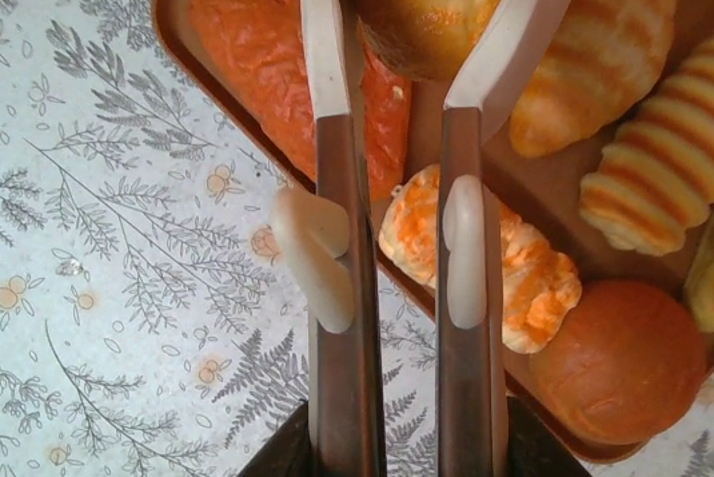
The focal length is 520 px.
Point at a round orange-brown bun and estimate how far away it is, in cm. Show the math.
Location: (621, 373)
Edge pixels: (574, 433), (672, 298)
Size in pixels = √((672 - 574)² + (433 - 298)²) = 167 px
True size ≈ 9.1 cm
Distance from the camera = focal length × true size / size in pixels = 520 × 9.1 / 167 = 28.3 cm
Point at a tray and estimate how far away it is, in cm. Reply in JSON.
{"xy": [537, 186], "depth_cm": 30.3}
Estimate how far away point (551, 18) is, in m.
0.100
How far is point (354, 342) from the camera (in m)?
0.080
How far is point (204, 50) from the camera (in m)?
0.283
